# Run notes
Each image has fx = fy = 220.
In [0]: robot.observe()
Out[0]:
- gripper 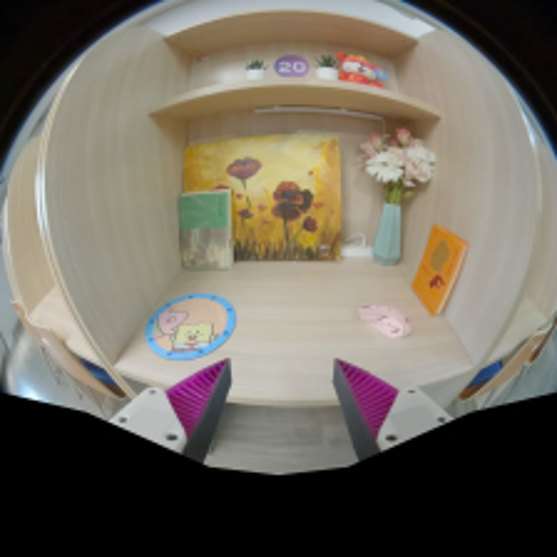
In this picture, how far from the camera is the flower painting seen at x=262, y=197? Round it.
The flower painting seen at x=262, y=197 appears at a camera distance of 62 centimetres.

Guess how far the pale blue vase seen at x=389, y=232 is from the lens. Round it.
The distance between the camera and the pale blue vase seen at x=389, y=232 comes out to 57 centimetres.

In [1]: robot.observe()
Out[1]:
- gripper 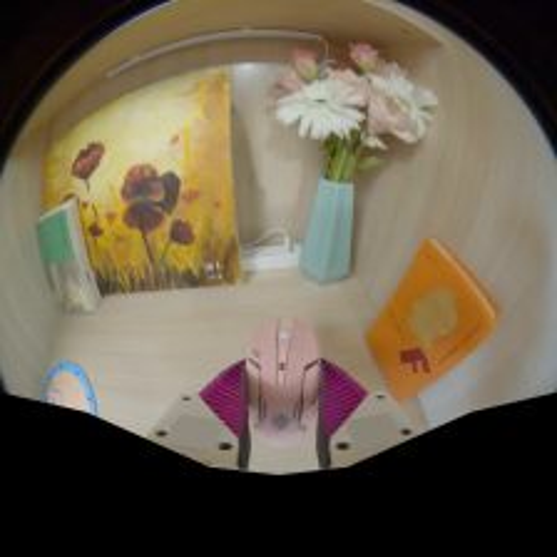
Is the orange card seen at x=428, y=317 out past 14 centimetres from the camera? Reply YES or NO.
YES

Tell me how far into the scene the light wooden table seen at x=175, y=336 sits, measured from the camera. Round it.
Seen from the camera, the light wooden table seen at x=175, y=336 lies at a depth of 32 centimetres.

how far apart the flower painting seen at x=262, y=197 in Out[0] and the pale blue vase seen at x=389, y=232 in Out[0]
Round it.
As the crow flies, the flower painting seen at x=262, y=197 in Out[0] to the pale blue vase seen at x=389, y=232 in Out[0] is 39 centimetres.

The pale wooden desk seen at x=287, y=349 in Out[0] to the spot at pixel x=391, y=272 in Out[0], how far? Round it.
The Euclidean distance from the pale wooden desk seen at x=287, y=349 in Out[0] to the spot at pixel x=391, y=272 in Out[0] measures 43 centimetres.

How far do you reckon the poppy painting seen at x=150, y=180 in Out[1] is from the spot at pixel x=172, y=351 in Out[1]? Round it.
The distance of the poppy painting seen at x=150, y=180 in Out[1] from the spot at pixel x=172, y=351 in Out[1] is about 28 centimetres.

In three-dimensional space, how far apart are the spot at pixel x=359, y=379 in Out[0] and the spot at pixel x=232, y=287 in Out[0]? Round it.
distance from the spot at pixel x=359, y=379 in Out[0] to the spot at pixel x=232, y=287 in Out[0] is roughly 49 centimetres

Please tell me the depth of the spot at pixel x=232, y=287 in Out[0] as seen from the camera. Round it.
The distance between the camera and the spot at pixel x=232, y=287 in Out[0] comes out to 57 centimetres.

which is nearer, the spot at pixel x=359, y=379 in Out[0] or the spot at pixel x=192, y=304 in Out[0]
Comparing how far the spot at pixel x=359, y=379 in Out[0] and the spot at pixel x=192, y=304 in Out[0] are from the camera, the nearer is the spot at pixel x=359, y=379 in Out[0].

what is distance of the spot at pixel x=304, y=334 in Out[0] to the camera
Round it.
Measured from the camera, the spot at pixel x=304, y=334 in Out[0] is 42 centimetres away.

